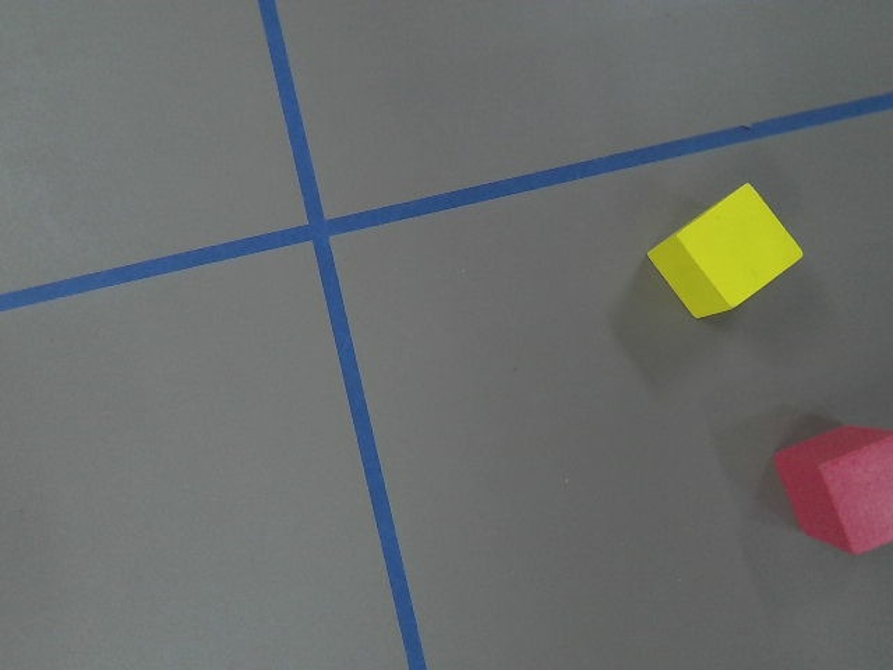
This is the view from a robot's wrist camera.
- Is the yellow block at (736,247) skinnier than 2 in?
= no
- I need the image direction: is the red block at (835,473) up or down from the yellow block at (736,247) in this shot?
= down
